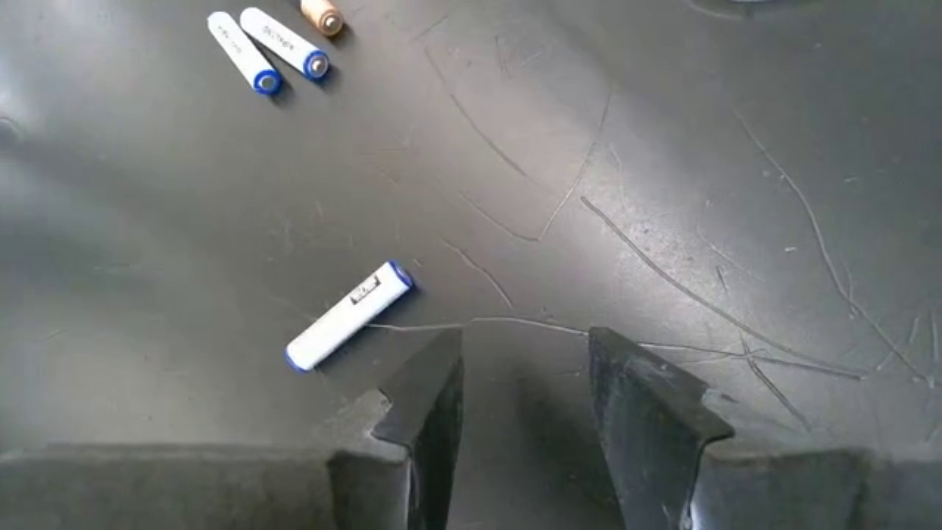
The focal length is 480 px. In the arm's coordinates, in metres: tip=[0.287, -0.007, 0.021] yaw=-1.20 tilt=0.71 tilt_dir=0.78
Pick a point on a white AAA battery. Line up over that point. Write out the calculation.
White AAA battery: at (259, 74)
Going straight down, the gripper lands at: (542, 359)
Gap right in the image ≈ -0.098 m
Gap up in the image ≈ 0.104 m
Image right, in the arm's axes = (cos(yaw), sin(yaw)) = (cos(-1.20), sin(-1.20)) = (0.362, -0.932)
Image up, in the arm's axes = (-sin(yaw), cos(yaw)) = (0.932, 0.362)
Move = gap right × image right + gap up × image up = -0.098 × (0.362, -0.932) + 0.104 × (0.932, 0.362) = (0.061, 0.129) m
Target = tip + move = (0.287, -0.007) + (0.061, 0.129) = (0.348, 0.122) m
Distance to move = √(0.061² + 0.129²) = 0.143 m
Lined up already (within 0.02 m)? 0.143 ≥ 0.02, so no
